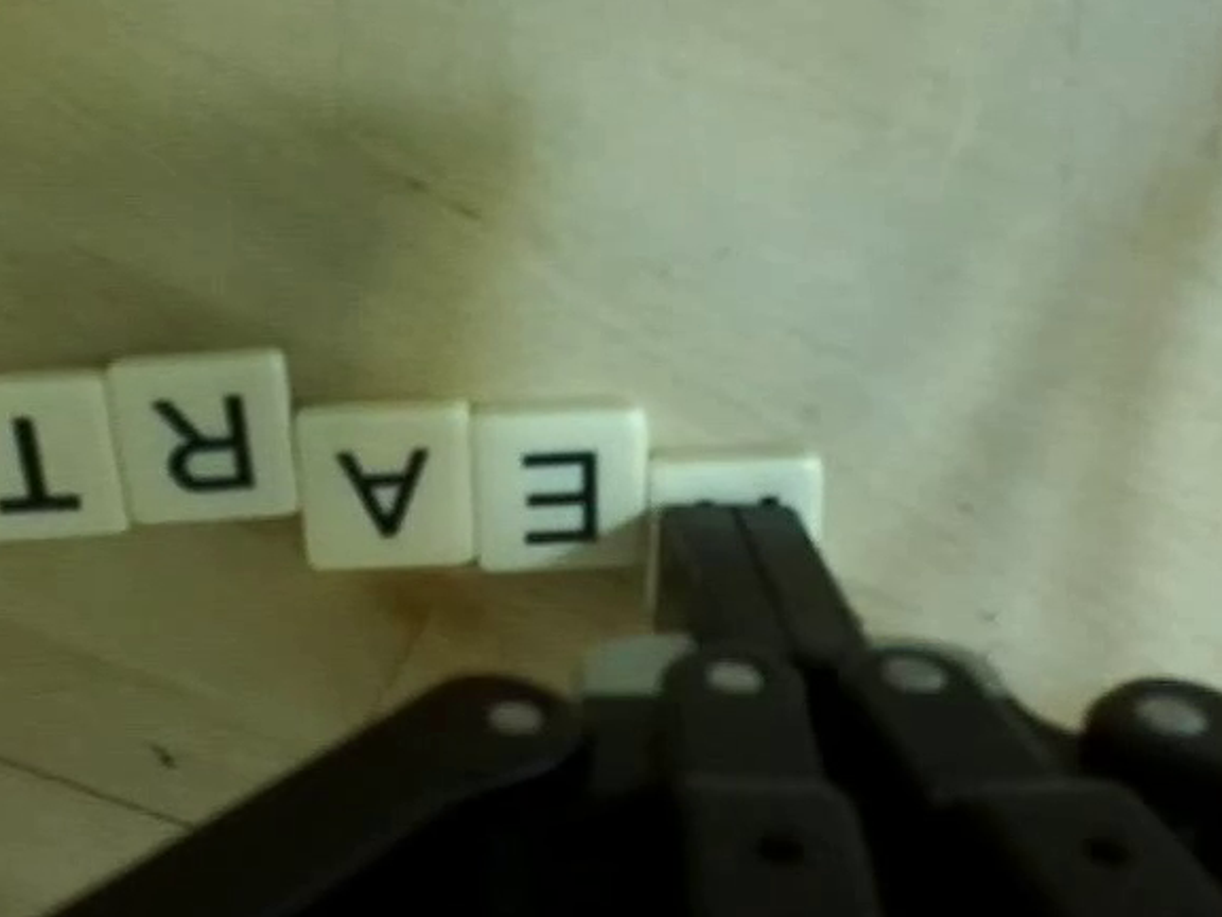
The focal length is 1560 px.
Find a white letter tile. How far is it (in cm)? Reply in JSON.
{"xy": [737, 478], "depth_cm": 17.0}
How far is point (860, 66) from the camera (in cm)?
15.3
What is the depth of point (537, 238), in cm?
16.0
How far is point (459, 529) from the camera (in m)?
0.173
